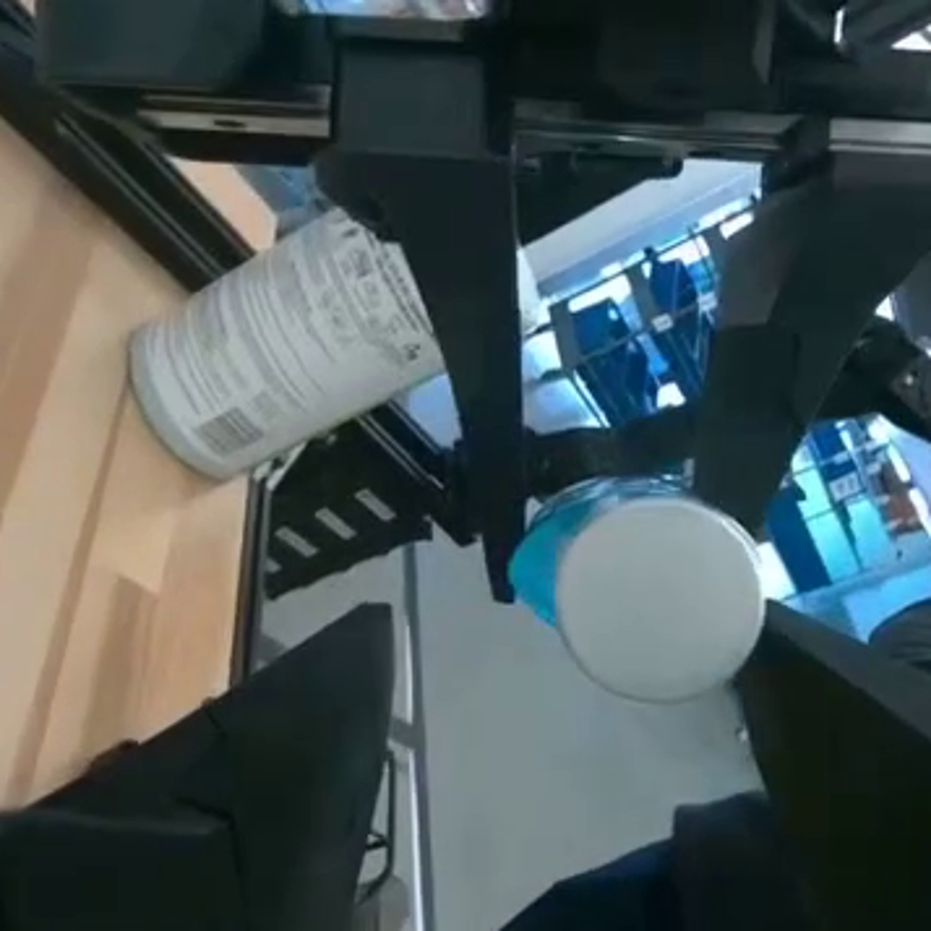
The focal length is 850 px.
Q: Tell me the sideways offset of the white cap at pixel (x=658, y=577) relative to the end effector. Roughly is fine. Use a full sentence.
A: Seen from the wrist camera, the white cap at pixel (x=658, y=577) is offset from the fingertips by 8mm right.
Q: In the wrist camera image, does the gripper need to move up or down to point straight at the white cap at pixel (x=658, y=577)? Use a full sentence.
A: In image space, the end effector points at the white cap at pixel (x=658, y=577) after moving up.
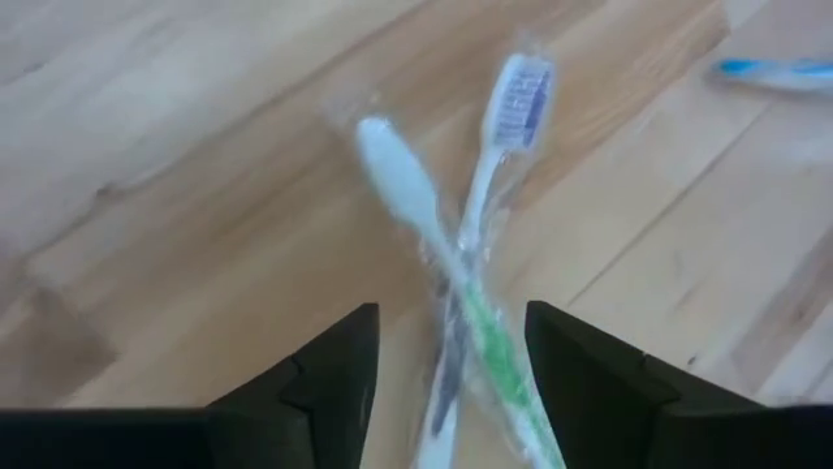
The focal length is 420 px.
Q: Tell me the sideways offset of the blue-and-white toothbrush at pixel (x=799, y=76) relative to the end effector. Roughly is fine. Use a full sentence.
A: Seen from the wrist camera, the blue-and-white toothbrush at pixel (x=799, y=76) is offset from the fingertips by 167mm right.
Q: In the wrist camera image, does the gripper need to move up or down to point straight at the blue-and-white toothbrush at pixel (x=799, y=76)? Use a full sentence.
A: In image space, the end effector points at the blue-and-white toothbrush at pixel (x=799, y=76) after moving up.
